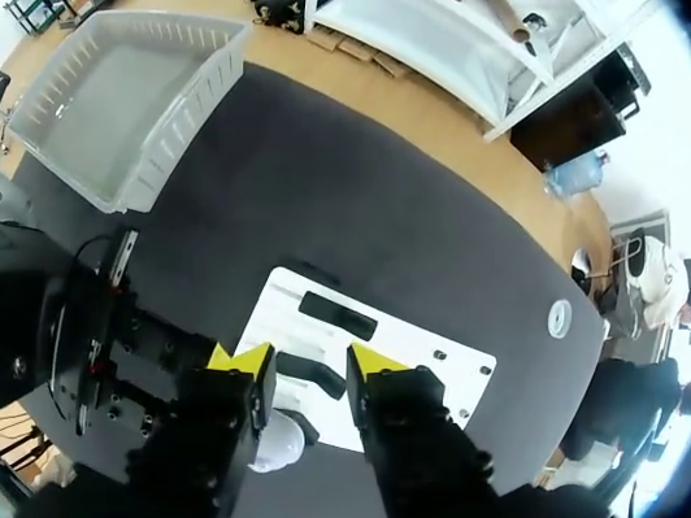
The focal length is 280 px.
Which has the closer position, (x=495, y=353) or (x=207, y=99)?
(x=207, y=99)

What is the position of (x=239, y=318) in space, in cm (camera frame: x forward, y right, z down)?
(24.7, -10.1, 5.9)

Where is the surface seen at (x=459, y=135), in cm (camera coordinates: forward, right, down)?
(121.9, 59.4, -61.8)

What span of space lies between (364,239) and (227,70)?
0.803ft

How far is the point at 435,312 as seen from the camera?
292 millimetres

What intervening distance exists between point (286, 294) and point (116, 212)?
21.7 centimetres

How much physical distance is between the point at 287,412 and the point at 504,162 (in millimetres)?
1550

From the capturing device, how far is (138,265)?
0.746 feet

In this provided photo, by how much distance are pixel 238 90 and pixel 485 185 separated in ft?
4.185

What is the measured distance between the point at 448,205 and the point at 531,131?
1.400 meters

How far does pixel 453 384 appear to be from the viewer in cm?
28.5

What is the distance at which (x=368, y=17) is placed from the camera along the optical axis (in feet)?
3.344

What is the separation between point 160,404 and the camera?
0.107m

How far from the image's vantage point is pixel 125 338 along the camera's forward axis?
92 millimetres

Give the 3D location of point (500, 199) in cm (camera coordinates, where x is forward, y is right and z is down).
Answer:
(123.3, 80.7, -29.6)

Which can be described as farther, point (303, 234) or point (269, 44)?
point (269, 44)

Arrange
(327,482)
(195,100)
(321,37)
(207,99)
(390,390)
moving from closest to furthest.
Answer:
1. (390,390)
2. (195,100)
3. (207,99)
4. (327,482)
5. (321,37)

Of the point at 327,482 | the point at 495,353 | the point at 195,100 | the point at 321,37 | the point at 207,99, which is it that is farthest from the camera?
the point at 321,37

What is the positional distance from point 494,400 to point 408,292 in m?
0.216

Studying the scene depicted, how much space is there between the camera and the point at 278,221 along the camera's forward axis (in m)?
0.264

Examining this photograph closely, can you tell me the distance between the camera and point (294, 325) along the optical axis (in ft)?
0.828

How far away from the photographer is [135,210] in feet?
0.755

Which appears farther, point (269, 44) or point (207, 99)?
point (269, 44)
